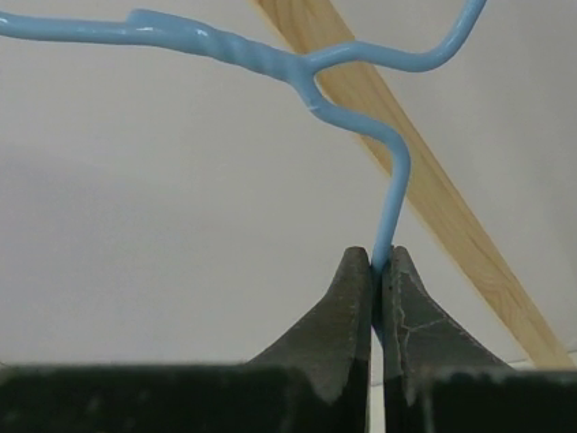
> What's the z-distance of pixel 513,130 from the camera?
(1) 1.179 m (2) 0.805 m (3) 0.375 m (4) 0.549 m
3
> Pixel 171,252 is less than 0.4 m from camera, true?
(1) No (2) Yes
1
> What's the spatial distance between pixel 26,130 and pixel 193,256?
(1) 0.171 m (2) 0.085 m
1
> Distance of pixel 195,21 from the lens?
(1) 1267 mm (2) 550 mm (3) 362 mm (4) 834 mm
3
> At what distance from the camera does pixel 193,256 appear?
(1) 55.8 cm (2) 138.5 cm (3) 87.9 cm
1
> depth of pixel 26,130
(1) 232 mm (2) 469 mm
2
